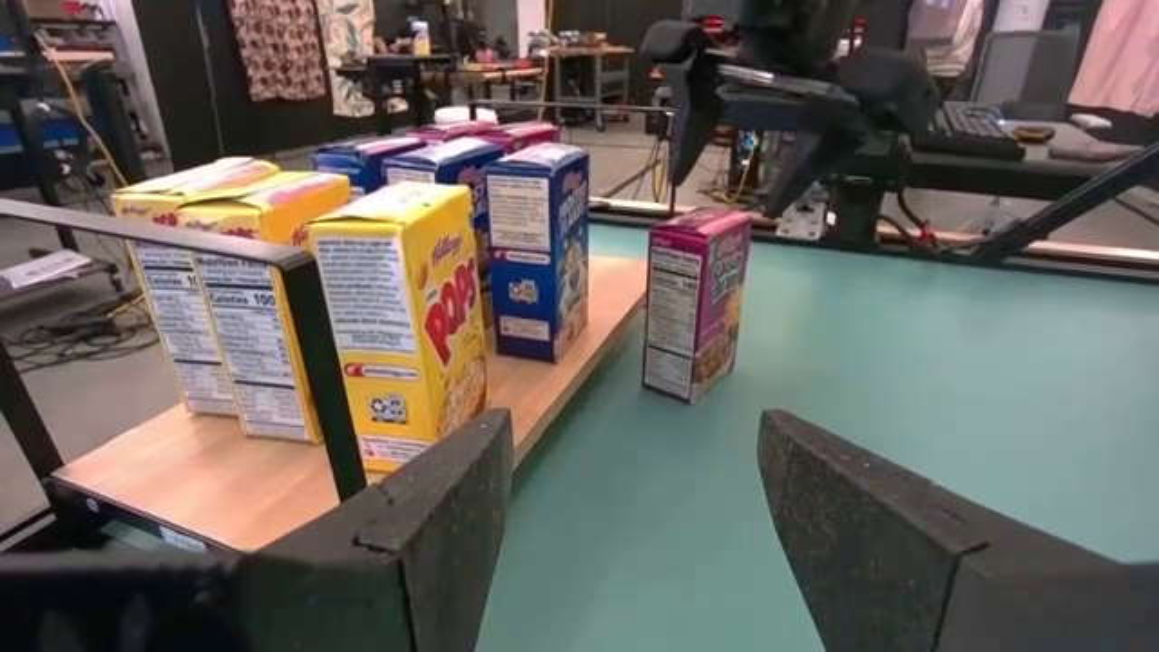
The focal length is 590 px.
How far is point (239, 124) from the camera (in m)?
4.549
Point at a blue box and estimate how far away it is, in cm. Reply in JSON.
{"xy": [352, 156], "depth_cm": 36.7}
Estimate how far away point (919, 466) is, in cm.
35.0
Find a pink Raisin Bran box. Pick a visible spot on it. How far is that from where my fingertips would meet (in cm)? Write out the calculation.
Where the fingertips would meet: at (639, 434), depth: about 11.0 cm
Pink Raisin Bran box: at (698, 245), depth: about 36.4 cm
Ahead = object depth - fingertip depth = 36.4 - 11.0 = 25.4 cm
Right of the fingertips: about 6.0 cm
Down from the fingertips: about -7.3 cm
Distance = sqrt(ahead^2 + right^2 + down^2) = sqrt(25.4^2 + 6.0^2 + (-7.3)^2) = 27.1 cm
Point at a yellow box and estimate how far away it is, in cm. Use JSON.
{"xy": [392, 243], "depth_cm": 22.4}
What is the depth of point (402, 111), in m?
4.032
